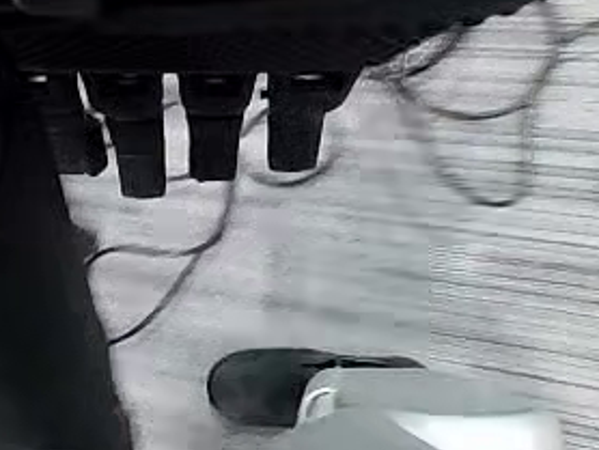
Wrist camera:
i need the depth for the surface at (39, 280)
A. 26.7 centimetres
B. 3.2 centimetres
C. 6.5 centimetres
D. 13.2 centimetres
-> C
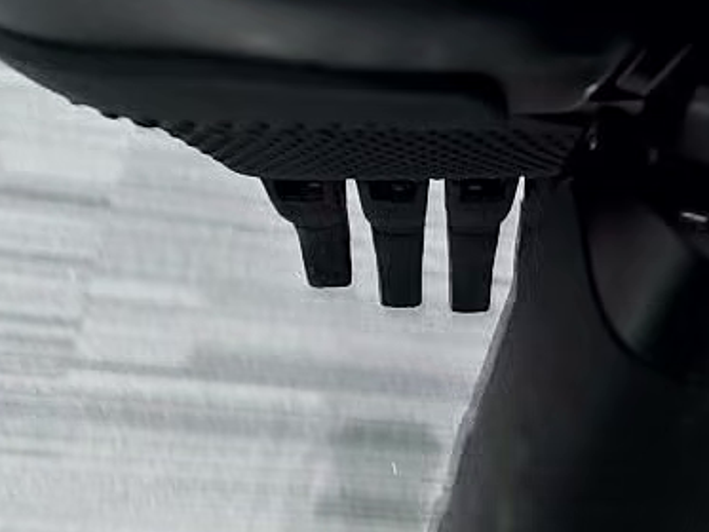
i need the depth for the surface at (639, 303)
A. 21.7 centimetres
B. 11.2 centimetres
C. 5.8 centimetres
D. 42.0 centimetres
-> C
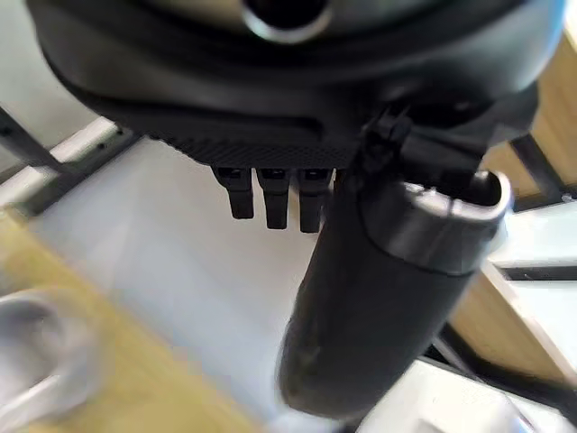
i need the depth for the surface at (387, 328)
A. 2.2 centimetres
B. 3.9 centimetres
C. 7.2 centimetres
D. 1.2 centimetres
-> C
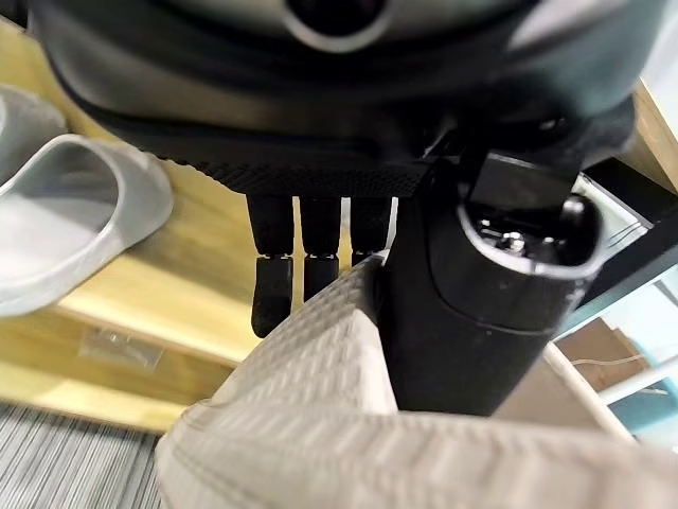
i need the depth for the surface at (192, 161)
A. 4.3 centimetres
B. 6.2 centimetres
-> B
